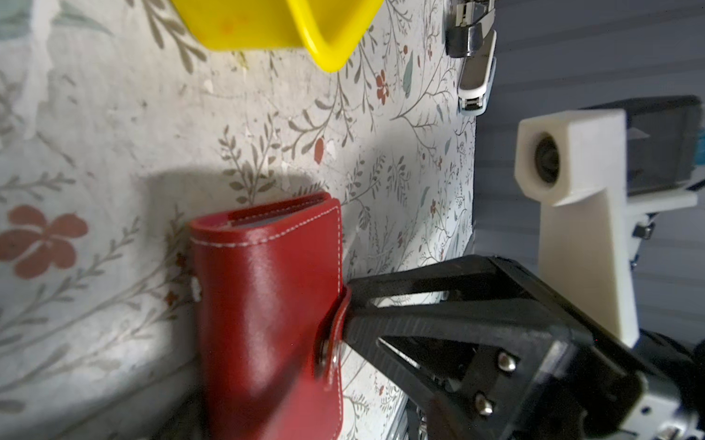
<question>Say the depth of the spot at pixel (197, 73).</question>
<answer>0.083 meters</answer>
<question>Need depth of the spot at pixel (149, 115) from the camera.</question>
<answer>0.072 meters</answer>
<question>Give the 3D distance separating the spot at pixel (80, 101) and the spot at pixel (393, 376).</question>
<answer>0.132 meters</answer>
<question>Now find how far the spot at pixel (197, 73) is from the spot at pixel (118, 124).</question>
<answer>0.027 meters</answer>
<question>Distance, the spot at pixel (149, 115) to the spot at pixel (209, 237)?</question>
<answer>0.031 meters</answer>
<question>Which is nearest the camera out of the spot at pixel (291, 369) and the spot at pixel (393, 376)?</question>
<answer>the spot at pixel (291, 369)</answer>
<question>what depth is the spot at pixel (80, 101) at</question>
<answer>0.059 meters</answer>
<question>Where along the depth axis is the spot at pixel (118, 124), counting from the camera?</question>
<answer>0.066 meters</answer>
